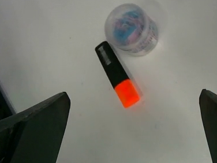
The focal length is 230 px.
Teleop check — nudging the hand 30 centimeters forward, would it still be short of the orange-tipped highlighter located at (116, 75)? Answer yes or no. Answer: No.
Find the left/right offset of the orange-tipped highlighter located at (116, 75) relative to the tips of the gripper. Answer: For the orange-tipped highlighter located at (116, 75): 3.0 centimeters to the left.
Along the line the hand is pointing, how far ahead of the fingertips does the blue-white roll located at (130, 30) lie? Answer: That'd be 14.5 centimeters.
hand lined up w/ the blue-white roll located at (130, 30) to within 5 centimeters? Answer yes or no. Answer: No.
